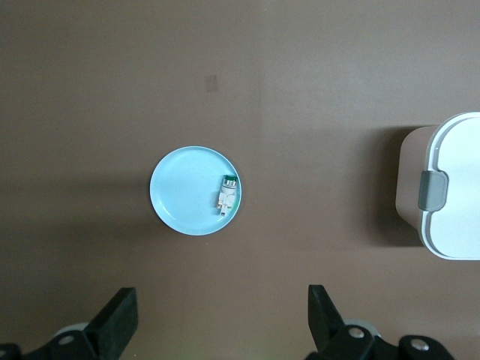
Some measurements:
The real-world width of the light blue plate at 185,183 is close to 0.18 m.
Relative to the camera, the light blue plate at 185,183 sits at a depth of 0.60 m.
